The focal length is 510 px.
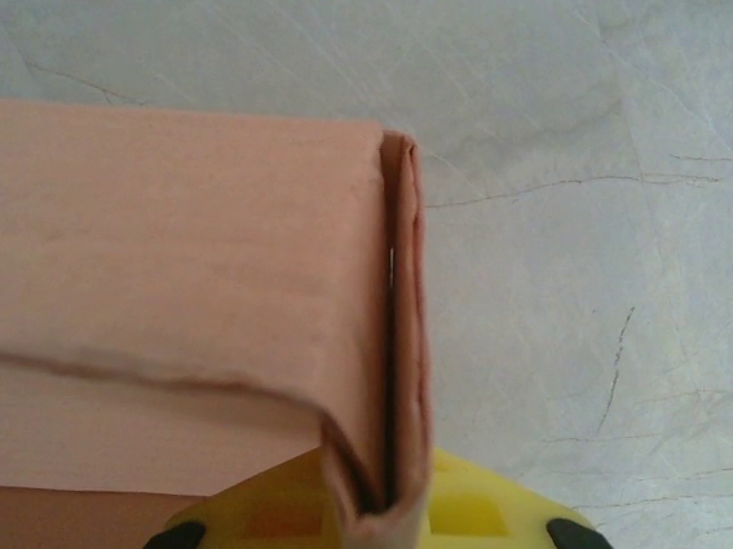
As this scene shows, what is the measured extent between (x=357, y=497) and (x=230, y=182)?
0.088 m

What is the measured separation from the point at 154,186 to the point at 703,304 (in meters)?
0.182

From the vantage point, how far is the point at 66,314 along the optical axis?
118 millimetres

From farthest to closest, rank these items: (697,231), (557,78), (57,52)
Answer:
(697,231)
(557,78)
(57,52)

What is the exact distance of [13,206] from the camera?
0.400 feet

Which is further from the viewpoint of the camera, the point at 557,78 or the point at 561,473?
the point at 561,473

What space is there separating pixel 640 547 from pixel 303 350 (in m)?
0.164

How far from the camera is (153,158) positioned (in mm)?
129

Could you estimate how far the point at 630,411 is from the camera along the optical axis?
179 millimetres

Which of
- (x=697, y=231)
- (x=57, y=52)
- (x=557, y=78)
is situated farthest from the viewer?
(x=697, y=231)

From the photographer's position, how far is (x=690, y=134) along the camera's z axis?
16.3cm

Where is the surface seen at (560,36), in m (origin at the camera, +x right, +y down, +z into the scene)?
(0.056, -0.069, 0.147)

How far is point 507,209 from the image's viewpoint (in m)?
0.154

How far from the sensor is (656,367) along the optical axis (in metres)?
0.178

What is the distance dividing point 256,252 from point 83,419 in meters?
0.062

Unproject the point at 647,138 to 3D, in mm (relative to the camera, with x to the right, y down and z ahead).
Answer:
(89, -43, 160)

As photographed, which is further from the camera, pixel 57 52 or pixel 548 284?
pixel 548 284

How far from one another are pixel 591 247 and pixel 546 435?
0.066 meters

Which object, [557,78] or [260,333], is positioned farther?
[557,78]

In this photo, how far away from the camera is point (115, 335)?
0.390 feet

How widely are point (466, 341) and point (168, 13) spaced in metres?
0.122

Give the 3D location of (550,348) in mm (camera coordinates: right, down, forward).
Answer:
(60, 24, 167)

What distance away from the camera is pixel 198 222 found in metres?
0.127
